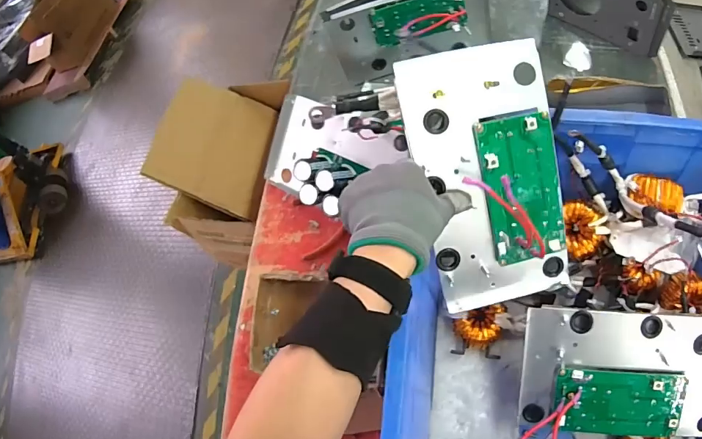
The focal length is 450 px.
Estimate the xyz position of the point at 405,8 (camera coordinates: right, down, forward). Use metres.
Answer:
(0.079, -0.343, 0.668)

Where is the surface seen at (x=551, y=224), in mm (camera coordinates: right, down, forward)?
(212, 3, 446)

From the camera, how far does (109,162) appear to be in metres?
2.170

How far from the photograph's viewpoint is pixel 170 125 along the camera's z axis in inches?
41.26

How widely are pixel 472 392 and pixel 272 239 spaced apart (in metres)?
0.389

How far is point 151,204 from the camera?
195.3 centimetres

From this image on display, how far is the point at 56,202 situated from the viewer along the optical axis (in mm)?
2117

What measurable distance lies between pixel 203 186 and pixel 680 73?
1.050 meters

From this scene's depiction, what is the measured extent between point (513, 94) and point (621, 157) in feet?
0.593

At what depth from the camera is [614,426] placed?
0.401m

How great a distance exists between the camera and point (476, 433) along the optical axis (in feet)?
1.671

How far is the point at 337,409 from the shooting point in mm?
297

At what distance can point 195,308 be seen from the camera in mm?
1658

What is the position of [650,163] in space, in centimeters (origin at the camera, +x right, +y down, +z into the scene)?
(38.0, -8.0, 48.2)

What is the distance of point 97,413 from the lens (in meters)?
1.590

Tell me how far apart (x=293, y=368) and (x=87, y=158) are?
246.7 centimetres
